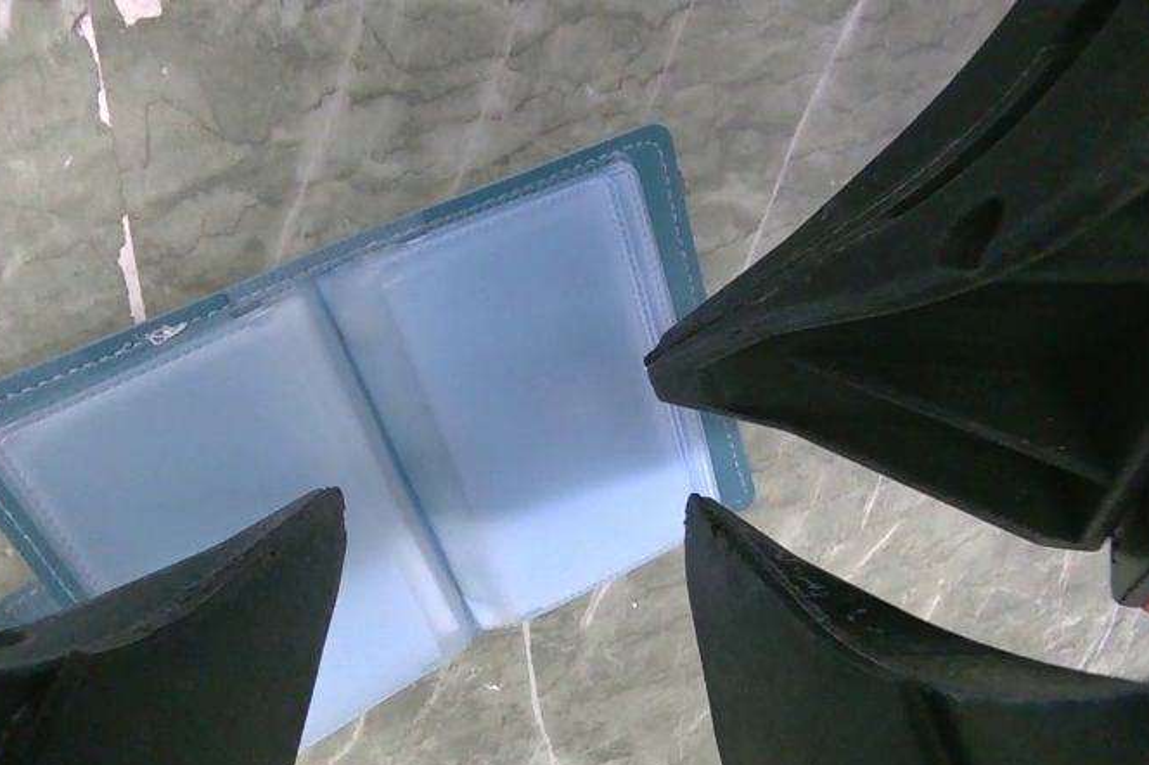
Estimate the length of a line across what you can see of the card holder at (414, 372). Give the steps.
Physical span ≈ 9.8 cm
Edges: (291, 267), (448, 657)
Span in pixels = sqrt((448 - 291)^2 + (657 - 267)^2) = 420 px
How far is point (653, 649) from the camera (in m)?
0.22
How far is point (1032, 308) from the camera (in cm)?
9.9
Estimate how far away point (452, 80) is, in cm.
15.2
